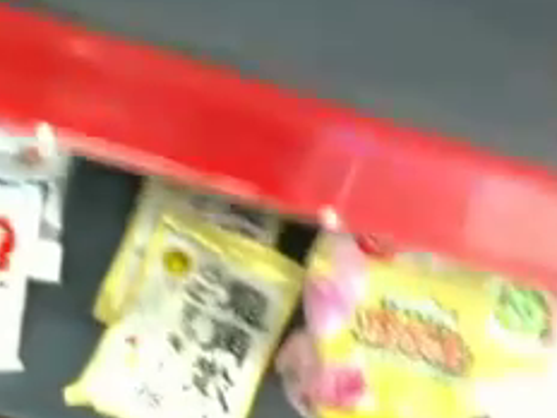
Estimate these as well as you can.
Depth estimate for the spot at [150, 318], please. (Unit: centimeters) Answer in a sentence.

From where the picture was taken, the spot at [150, 318] is about 66.5 centimeters away.

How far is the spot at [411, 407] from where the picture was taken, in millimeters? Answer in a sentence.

The spot at [411, 407] has a depth from the camera of 653 millimeters.

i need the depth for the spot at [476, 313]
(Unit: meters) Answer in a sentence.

Relative to the camera, the spot at [476, 313] sits at a depth of 0.564 meters.

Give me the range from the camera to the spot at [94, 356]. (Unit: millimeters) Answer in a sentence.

The spot at [94, 356] has a depth from the camera of 640 millimeters.

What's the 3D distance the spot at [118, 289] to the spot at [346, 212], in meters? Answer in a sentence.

The distance separating the spot at [118, 289] and the spot at [346, 212] is roughly 0.434 meters.

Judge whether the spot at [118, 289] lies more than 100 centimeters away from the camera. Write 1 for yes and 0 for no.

0

